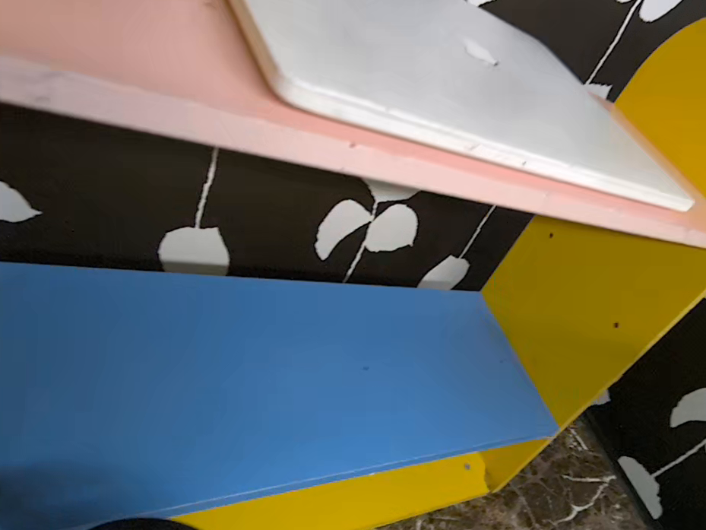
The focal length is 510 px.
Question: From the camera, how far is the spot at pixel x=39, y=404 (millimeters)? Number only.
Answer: 360

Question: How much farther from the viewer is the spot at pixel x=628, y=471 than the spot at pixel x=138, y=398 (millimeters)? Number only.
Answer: 408

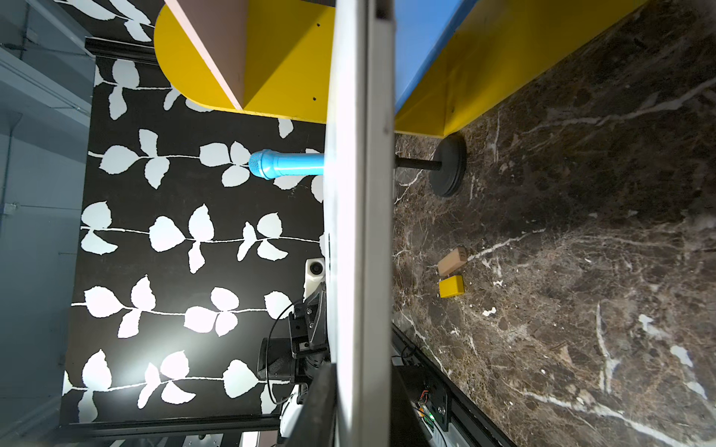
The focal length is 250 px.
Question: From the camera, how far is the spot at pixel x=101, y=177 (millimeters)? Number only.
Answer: 737

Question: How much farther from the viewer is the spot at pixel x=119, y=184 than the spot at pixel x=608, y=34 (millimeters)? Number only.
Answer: 512

